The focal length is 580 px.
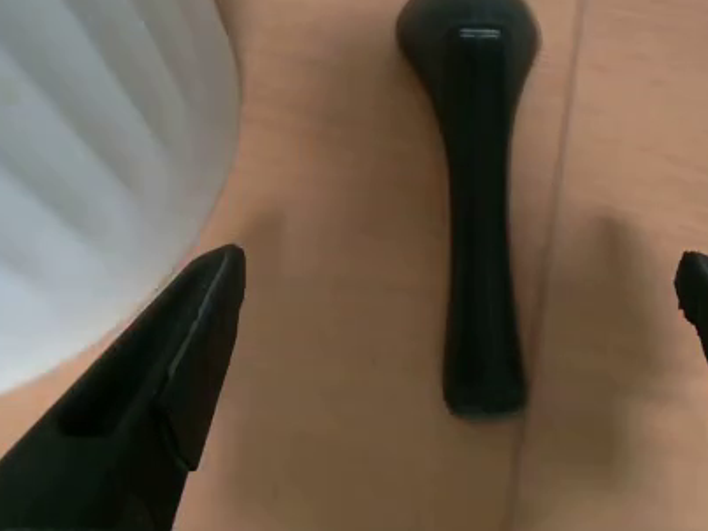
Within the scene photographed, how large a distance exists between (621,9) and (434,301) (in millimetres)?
139

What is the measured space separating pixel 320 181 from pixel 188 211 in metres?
0.039

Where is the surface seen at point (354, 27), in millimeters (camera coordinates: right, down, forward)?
(1, -81, 199)

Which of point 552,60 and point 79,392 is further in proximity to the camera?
point 552,60

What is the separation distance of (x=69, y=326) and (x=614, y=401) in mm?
142

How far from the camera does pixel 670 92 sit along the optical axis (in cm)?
19.0

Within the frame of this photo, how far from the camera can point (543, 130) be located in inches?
7.22

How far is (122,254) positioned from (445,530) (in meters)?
0.105

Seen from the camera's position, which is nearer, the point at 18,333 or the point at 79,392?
the point at 79,392

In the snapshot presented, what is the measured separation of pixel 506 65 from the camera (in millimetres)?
169

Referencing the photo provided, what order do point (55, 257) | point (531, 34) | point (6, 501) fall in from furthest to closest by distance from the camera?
point (531, 34) > point (55, 257) > point (6, 501)

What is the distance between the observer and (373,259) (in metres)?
0.165

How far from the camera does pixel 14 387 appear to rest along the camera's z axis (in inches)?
6.45

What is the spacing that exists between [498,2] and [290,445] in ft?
0.470

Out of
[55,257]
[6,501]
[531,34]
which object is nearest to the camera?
[6,501]

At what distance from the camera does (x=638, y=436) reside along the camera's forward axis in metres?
0.143

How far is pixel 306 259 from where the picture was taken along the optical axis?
0.166m

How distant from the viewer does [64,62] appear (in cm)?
11.2

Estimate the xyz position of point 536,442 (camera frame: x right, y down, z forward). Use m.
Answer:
(0.047, 0.046, 0.143)

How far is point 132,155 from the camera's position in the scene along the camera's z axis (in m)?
0.138

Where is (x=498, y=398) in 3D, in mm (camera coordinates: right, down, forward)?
(36, 33, 141)

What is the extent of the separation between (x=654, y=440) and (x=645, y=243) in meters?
0.059

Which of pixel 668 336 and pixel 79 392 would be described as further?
pixel 668 336
